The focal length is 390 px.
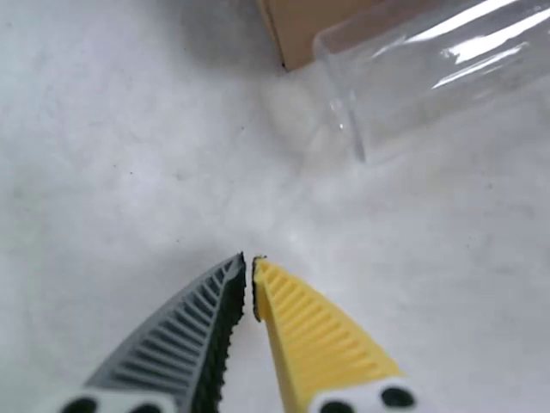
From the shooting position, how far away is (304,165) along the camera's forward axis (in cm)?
14.4

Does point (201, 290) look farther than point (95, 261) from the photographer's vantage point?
No

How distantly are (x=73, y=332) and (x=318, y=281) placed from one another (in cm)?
9.9

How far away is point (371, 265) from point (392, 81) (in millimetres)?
67

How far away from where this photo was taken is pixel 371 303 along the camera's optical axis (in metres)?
0.14

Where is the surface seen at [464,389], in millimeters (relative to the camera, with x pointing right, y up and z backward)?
(65, -63, -135)

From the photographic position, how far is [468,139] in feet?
0.45

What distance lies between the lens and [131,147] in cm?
15.2

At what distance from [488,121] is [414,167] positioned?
1.16 inches

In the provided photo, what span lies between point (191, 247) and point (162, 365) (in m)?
0.07

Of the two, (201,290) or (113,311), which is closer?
(201,290)

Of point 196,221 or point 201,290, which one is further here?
point 196,221

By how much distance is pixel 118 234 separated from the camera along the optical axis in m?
0.15

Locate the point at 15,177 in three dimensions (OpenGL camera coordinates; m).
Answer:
(-0.107, 0.012, -0.160)

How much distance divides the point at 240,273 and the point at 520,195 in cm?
10.0

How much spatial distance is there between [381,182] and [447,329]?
56 mm

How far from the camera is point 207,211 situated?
148 mm

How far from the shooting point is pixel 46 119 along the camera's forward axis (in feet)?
0.52

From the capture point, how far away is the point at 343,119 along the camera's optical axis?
0.14 m

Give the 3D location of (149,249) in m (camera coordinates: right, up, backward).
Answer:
(-0.050, -0.016, -0.151)

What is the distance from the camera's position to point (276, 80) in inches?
5.73
